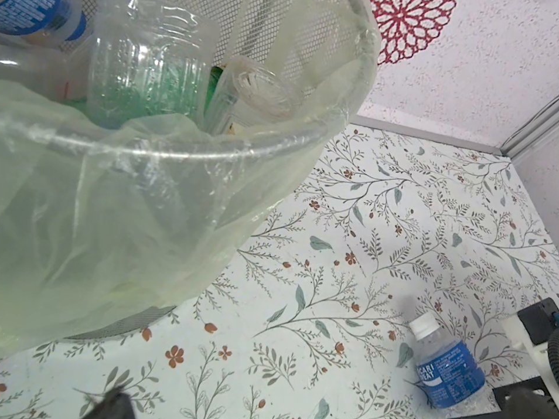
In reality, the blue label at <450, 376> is 6.1 cm wide.
